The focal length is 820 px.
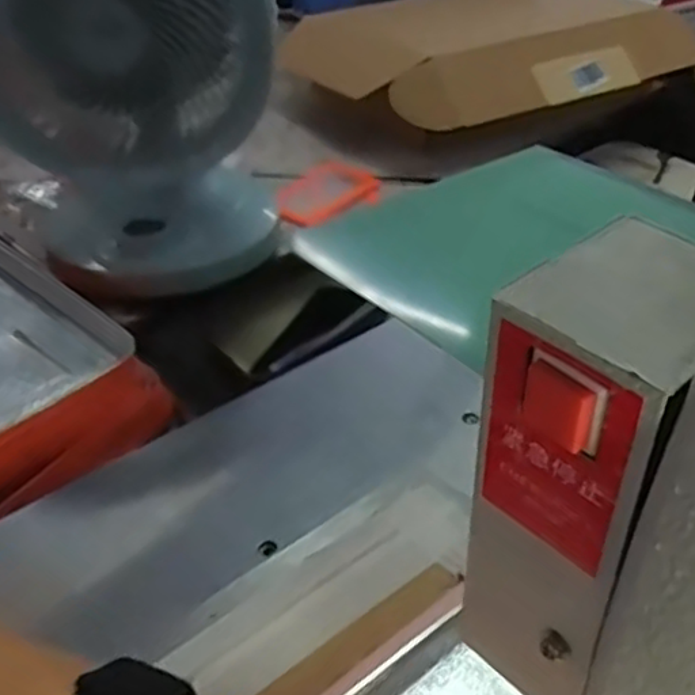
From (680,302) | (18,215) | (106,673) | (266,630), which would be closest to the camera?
(680,302)

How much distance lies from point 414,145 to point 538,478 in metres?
0.761

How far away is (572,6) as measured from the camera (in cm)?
112.1

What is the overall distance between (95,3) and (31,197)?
0.754 ft

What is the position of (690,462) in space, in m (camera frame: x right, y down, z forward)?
(0.062, 0.021, 0.142)

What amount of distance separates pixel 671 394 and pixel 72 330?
0.534 m

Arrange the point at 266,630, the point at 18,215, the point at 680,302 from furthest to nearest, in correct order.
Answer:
the point at 18,215 → the point at 266,630 → the point at 680,302

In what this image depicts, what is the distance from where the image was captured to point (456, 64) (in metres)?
0.836

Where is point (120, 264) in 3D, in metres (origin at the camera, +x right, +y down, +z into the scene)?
(-0.176, -0.065, 0.669)

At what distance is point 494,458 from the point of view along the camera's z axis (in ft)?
0.617

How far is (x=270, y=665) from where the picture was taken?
365 mm

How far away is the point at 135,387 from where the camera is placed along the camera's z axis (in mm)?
558

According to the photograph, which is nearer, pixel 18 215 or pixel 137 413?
pixel 137 413

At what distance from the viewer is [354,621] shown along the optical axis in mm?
382

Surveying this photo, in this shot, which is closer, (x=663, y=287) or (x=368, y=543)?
(x=663, y=287)

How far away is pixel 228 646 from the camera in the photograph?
37.3cm

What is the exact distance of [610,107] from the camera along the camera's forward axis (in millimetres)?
991

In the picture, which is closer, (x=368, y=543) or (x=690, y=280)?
(x=690, y=280)

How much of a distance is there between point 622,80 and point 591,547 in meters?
0.843

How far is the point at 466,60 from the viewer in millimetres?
840

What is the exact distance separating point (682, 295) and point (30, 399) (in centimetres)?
46.9

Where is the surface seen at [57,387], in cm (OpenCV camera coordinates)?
(-18.4, 2.6, 55.1)

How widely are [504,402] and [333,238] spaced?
23.70 inches
